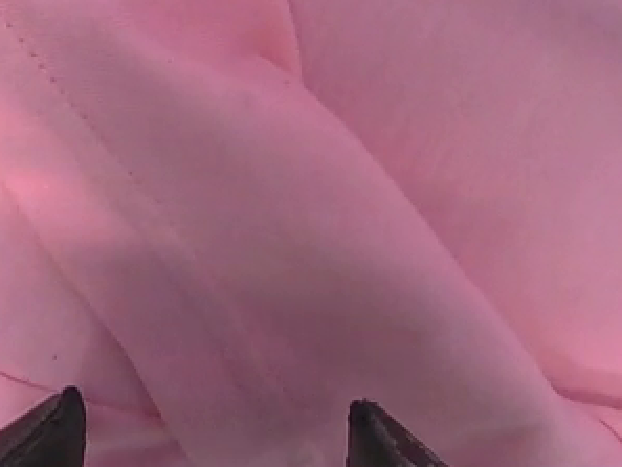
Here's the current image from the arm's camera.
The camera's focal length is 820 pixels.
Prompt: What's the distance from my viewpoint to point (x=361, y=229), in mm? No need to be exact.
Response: 138

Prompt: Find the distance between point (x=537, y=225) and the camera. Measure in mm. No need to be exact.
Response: 165

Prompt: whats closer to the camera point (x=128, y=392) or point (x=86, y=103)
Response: point (x=86, y=103)

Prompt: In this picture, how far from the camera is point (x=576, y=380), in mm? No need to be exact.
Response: 179

